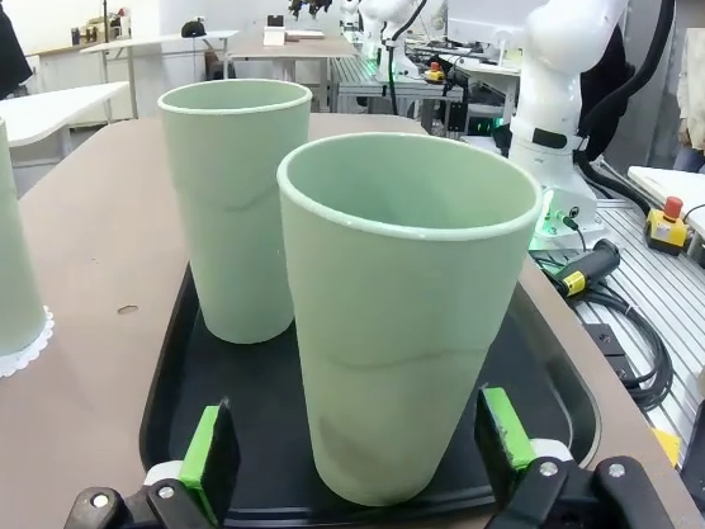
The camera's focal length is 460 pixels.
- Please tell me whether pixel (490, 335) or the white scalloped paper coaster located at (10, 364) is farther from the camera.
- The white scalloped paper coaster located at (10, 364) is the more distant one.
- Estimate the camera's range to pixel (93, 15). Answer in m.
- Roughly 3.485 m.
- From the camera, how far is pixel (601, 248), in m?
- Maybe 0.644 m.
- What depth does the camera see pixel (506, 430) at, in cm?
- I'd say 10.4 cm.
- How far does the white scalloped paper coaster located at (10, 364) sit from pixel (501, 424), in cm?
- approx 32.0 cm
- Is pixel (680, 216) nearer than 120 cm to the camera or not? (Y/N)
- Y.
